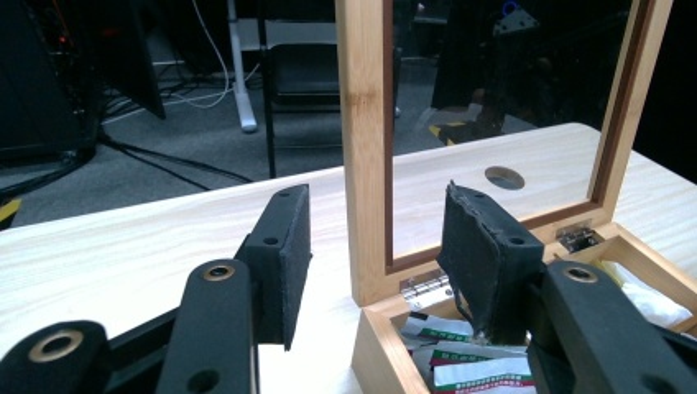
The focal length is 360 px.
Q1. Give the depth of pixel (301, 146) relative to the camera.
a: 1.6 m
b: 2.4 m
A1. a

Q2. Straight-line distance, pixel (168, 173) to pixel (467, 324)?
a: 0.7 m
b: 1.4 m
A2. b

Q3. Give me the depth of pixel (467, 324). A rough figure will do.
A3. 0.2 m

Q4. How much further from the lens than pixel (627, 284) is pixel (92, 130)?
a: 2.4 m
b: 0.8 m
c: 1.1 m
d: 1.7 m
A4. c

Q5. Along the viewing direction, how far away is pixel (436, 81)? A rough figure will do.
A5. 0.2 m

